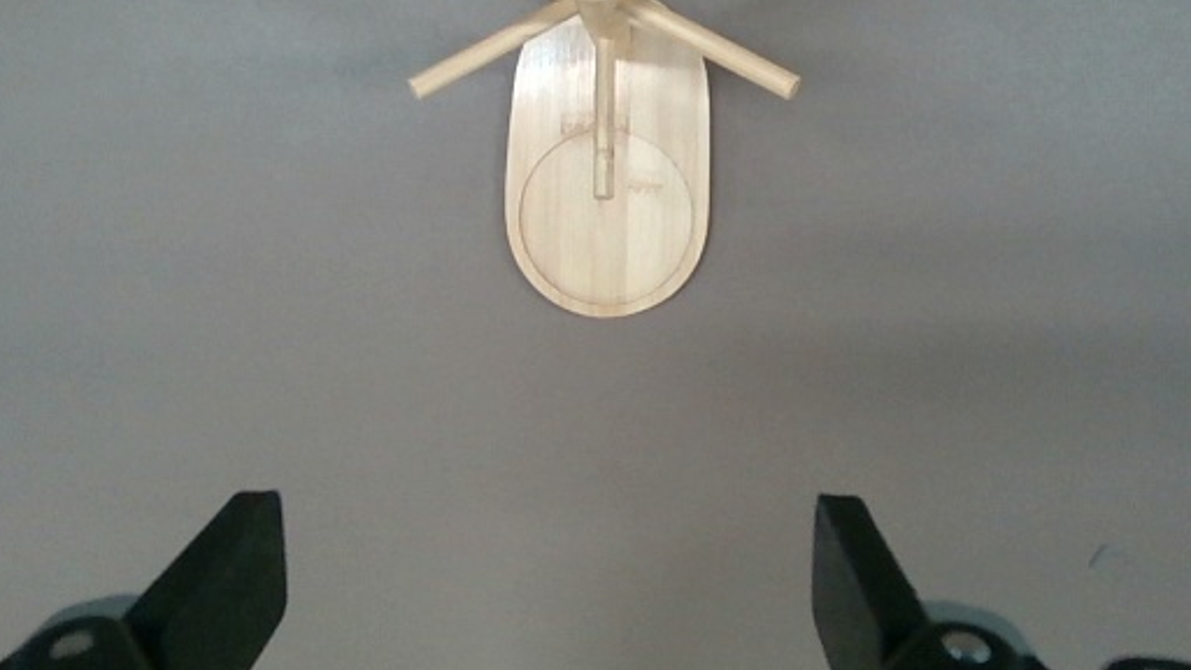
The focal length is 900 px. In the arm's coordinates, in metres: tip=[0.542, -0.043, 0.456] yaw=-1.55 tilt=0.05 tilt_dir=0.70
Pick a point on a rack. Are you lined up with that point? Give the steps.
Rack: pixel (605, 140)
Going straight down, the gripper lands at: (610, 263)
Offset right in the image: about 0.000 m
Offset up in the image: about 0.083 m
Image right, in the arm's axes = (cos(yaw), sin(yaw)) = (cos(-1.55), sin(-1.55)) = (0.021, -1.000)
Image up, in the arm's axes = (-sin(yaw), cos(yaw)) = (1.000, 0.021)
Move = offset right * image right + offset up * image up = 0.000 * (0.021, -1.000) + 0.083 * (1.000, 0.021) = (0.083, 0.002) m
Goal = tip + move = (0.542, -0.043) + (0.083, 0.002) = (0.625, -0.041) m
Distance to move = sqrt(0.083^2 + 0.002^2) = 0.083 m
Lined up (within 0.02 m)? 0.083 >= 0.02, so no
